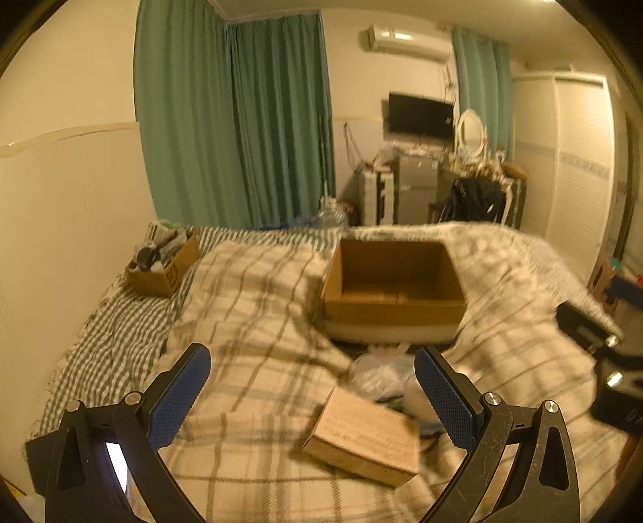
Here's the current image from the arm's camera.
[request] Find a plaid blanket and give the pixel. (Use null if it's out of view.)
[reply] column 249, row 305
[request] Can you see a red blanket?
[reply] No
